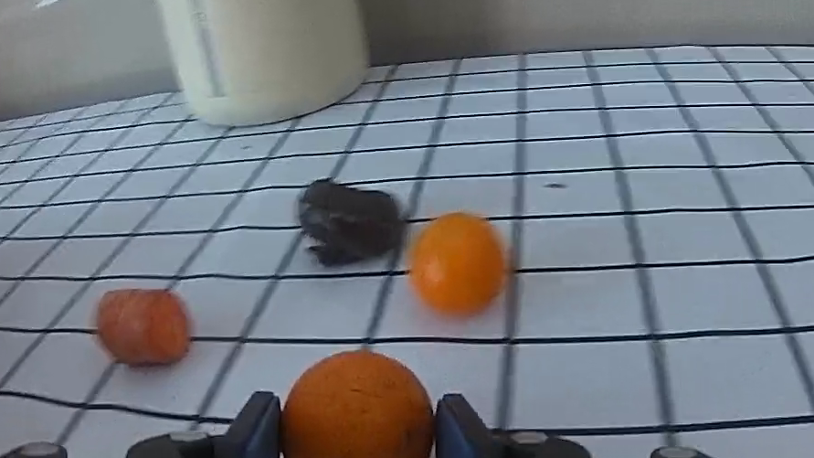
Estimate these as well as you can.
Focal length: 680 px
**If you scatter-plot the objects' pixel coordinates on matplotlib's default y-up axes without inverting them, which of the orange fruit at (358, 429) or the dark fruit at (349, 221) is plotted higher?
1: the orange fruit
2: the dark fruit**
1

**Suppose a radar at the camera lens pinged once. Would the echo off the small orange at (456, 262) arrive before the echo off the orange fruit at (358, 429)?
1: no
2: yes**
1

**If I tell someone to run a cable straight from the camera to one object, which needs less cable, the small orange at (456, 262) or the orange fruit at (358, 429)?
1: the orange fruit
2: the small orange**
1

